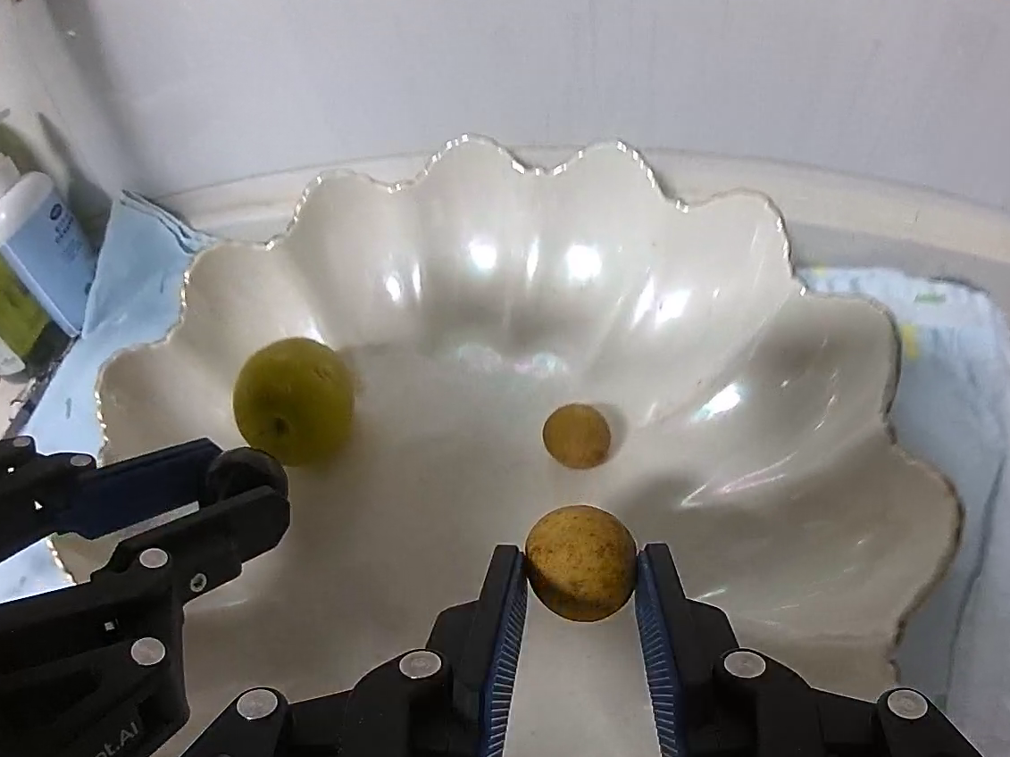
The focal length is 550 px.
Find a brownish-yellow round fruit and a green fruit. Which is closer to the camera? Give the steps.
Brownish-yellow round fruit: at (580, 553), depth: about 11.4 cm
Green fruit: at (292, 399), depth: about 17.3 cm
Comparison: 11.4 < 17.3
Closer to the camera: brownish-yellow round fruit
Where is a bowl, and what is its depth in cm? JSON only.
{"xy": [490, 290], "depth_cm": 22.3}
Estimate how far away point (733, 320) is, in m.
0.18
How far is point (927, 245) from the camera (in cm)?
21.0
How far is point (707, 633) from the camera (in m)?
0.09
